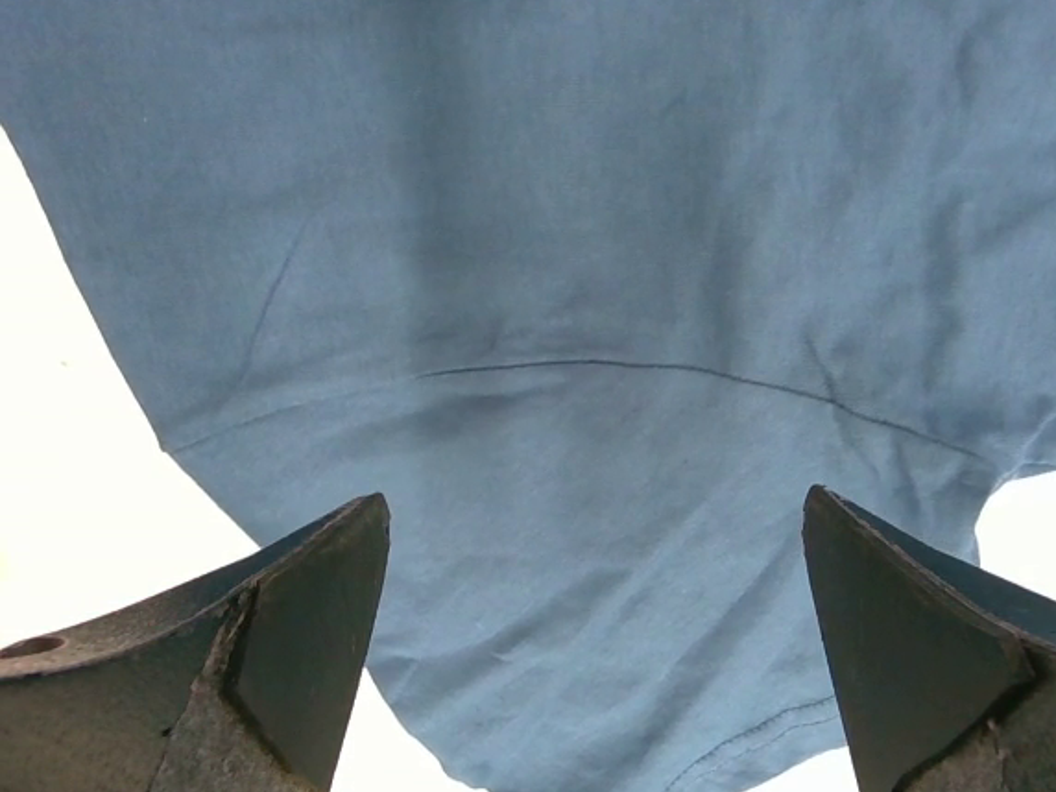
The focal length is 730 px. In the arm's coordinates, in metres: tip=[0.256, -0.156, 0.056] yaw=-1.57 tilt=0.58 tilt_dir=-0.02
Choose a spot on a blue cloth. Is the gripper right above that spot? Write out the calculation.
Blue cloth: at (580, 266)
Going straight down, the gripper lands at: (593, 441)
Gap right in the picture ≈ -0.002 m
Gap up in the picture ≈ 0.046 m
Picture right, in the arm's axes = (cos(yaw), sin(yaw)) = (cos(-1.57), sin(-1.57)) = (0.001, -1.000)
Picture up, in the arm's axes = (-sin(yaw), cos(yaw)) = (1.000, 0.001)
Move = gap right × picture right + gap up × picture up = -0.002 × (0.001, -1.000) + 0.046 × (1.000, 0.001) = (0.046, 0.002) m
New position = tip + move = (0.256, -0.156) + (0.046, 0.002) = (0.302, -0.154) m
Distance to move = √(0.046² + 0.002²) = 0.046 m
Lined up (within 0.02 m)? 0.046 ≥ 0.02, so no
